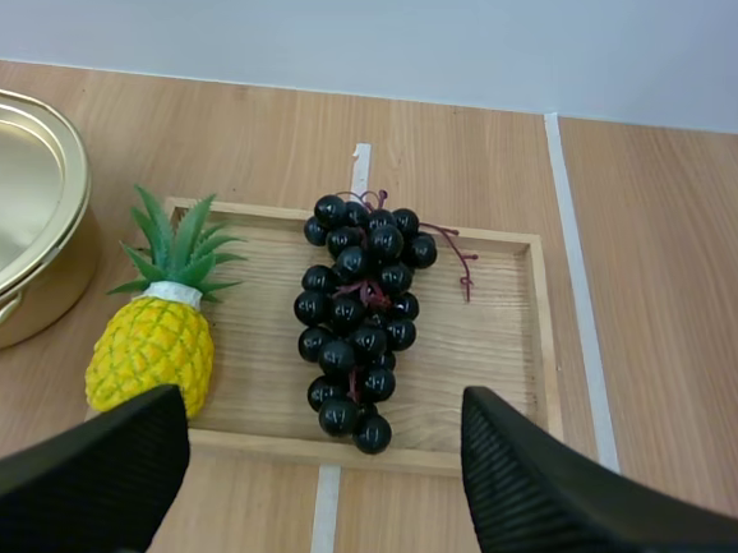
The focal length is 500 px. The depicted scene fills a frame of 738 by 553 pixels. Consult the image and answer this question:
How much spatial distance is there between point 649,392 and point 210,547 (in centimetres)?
27.8

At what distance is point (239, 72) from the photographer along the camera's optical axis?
0.429 meters

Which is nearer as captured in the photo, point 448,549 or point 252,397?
point 448,549

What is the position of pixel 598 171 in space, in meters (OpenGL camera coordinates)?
(0.192, 0.088, -0.407)

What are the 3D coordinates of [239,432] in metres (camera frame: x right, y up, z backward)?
(-0.074, -0.089, -0.283)

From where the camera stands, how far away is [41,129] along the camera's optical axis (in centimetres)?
30.4

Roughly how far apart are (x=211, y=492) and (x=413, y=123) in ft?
1.044

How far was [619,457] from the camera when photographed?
0.293 metres

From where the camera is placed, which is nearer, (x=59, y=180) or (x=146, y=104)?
(x=59, y=180)

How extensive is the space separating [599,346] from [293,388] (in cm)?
20.4

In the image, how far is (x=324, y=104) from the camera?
431 mm

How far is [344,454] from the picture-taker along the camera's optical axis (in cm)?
26.9

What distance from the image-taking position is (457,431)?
0.950 feet

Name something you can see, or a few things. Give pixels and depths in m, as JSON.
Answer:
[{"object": "grapes", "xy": [359, 313], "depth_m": 0.283}, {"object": "pineapple", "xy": [151, 350], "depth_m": 0.245}, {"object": "tray", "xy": [479, 346], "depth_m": 0.316}]

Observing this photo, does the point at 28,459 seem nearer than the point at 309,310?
Yes

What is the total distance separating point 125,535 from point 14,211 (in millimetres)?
252

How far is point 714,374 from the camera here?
321mm

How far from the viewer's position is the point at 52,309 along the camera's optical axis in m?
0.305
